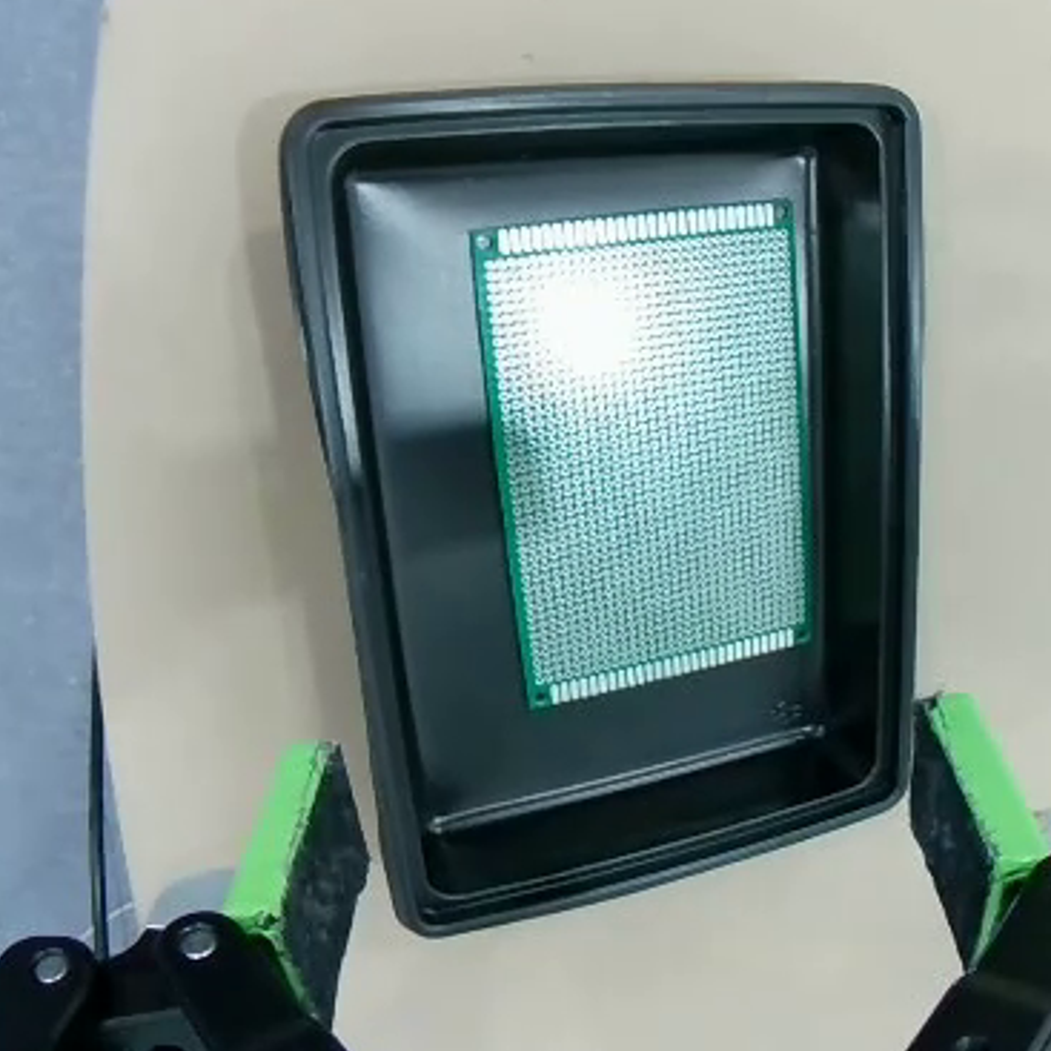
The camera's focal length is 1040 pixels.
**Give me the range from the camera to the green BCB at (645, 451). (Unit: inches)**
Measured from the camera, the green BCB at (645, 451) is 9.8 in away.

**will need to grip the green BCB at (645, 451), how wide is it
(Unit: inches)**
To grasp the green BCB at (645, 451), the gripper must open about 3.1 in.

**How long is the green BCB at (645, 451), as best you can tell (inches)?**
The physical length of the green BCB at (645, 451) comes to roughly 4.6 in.

